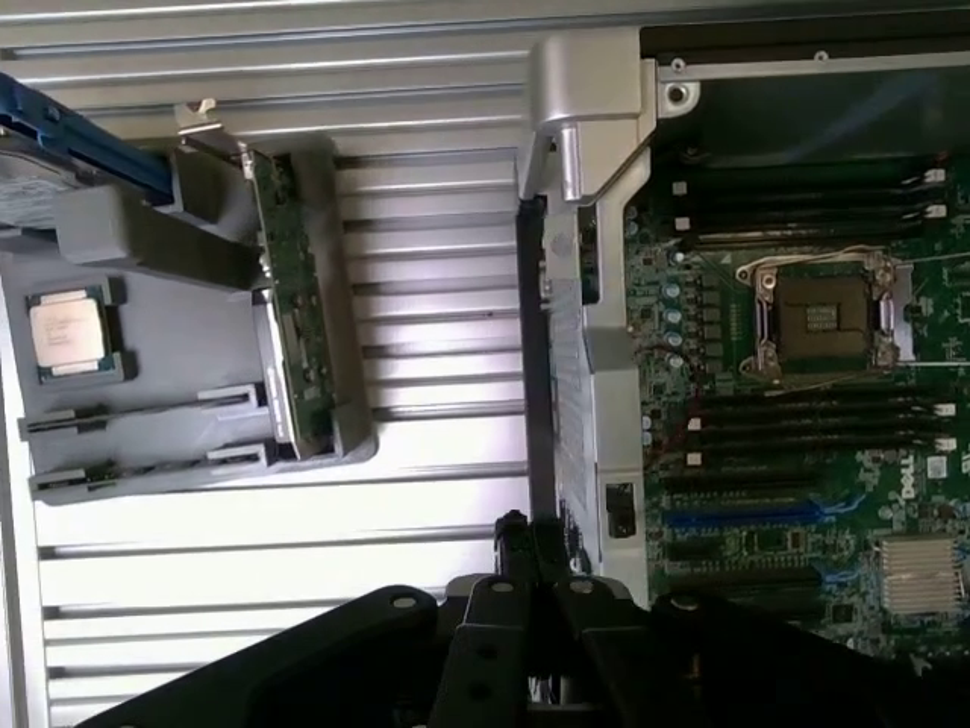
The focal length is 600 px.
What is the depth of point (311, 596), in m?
0.38
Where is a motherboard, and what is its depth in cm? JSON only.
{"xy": [799, 294], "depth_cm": 35.4}
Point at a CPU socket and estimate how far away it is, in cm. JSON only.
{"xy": [829, 317], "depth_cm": 35.4}
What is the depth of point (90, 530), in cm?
38.2
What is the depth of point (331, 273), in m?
0.36
